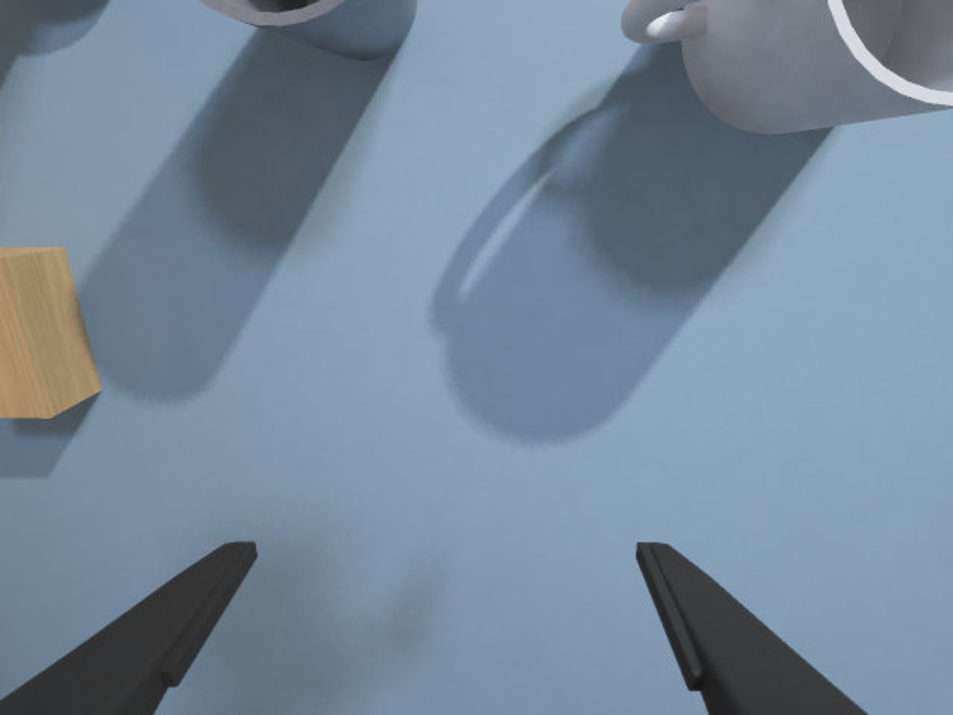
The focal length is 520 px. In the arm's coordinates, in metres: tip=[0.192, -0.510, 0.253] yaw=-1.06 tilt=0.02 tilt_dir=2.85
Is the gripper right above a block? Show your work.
Block: pixel (42, 335)
Where the gripper would land: (473, 336)
Gap right in the image: about -0.205 m
Gap up in the image: about 0.008 m
Image right, in the arm's axes = (cos(yaw), sin(yaw)) = (cos(-1.06), sin(-1.06)) = (0.489, -0.872)
Image up, in the arm's axes = (-sin(yaw), cos(yaw)) = (0.872, 0.489)
Move = gap right * image right + gap up * image up = -0.205 * (0.489, -0.872) + 0.008 * (0.872, 0.489) = (-0.093, 0.183) m
New position = tip + move = (0.192, -0.510) + (-0.093, 0.183) = (0.099, -0.327) m
Distance to move = sqrt((-0.093)^2 + 0.183^2) = 0.205 m
Lined up (within 0.02 m)? 0.205 >= 0.02, so no
